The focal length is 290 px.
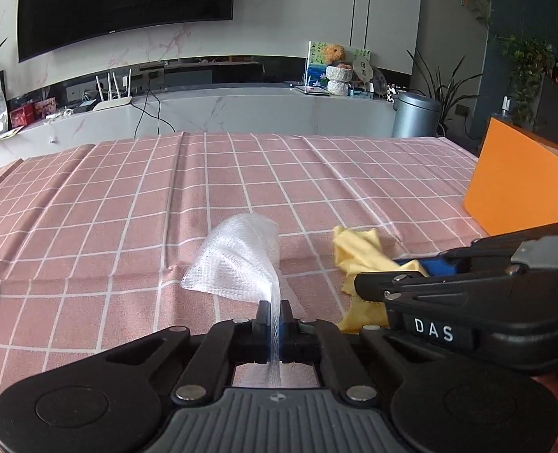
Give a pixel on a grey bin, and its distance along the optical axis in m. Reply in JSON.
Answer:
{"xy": [416, 113], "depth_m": 1.314}

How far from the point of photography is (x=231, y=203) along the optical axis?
27.6 centimetres

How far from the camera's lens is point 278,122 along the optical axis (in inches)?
55.78

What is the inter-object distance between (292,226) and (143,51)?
1558 mm

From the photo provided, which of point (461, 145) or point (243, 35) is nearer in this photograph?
point (243, 35)

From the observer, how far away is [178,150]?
0.384 meters

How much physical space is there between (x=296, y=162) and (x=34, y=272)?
12.51 inches

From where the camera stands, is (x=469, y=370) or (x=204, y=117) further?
(x=204, y=117)

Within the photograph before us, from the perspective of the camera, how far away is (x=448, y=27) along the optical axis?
145.4 centimetres

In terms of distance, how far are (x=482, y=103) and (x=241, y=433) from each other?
2.720 m

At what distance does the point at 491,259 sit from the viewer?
0.137 m

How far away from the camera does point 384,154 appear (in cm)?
42.1

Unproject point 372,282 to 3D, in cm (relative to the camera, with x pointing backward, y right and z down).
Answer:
(-15.1, 5.1, 3.0)

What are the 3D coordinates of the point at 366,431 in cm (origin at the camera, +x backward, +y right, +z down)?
(-4.8, 1.9, 4.3)

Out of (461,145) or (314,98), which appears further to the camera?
(461,145)

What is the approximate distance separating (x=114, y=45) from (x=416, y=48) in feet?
6.122

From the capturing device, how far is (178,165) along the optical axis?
343mm

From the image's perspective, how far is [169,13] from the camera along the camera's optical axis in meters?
1.070
